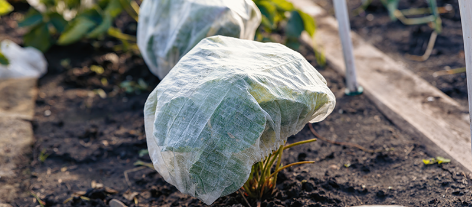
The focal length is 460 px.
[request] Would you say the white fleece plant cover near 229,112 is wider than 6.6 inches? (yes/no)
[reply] yes
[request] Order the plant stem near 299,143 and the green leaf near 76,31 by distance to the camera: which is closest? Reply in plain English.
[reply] Comparing how far the plant stem near 299,143 and the green leaf near 76,31 are from the camera, the nearer is the plant stem.
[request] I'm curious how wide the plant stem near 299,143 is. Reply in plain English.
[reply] The plant stem near 299,143 is approximately 0.2 inches in width.
